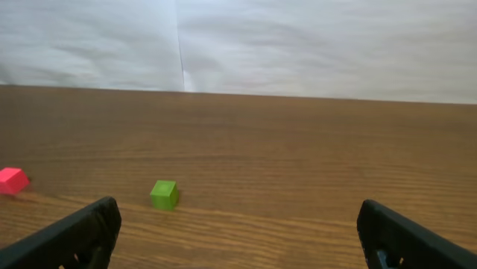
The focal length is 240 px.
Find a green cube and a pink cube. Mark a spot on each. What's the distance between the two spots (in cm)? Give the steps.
Green cube: at (165, 195), depth ≈ 30.4 cm
Pink cube: at (12, 180), depth ≈ 34.3 cm
Difference in the image plane ≈ 22.8 cm
Depth difference = 34.3 - 30.4 = 3.9 cm
Total distance = √(difference in the image plane² + depth difference²) = √(22.8² + 3.9²) = 23.1 cm
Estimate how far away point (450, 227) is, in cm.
29.3
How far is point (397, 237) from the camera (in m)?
0.075
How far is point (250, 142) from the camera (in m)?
0.454
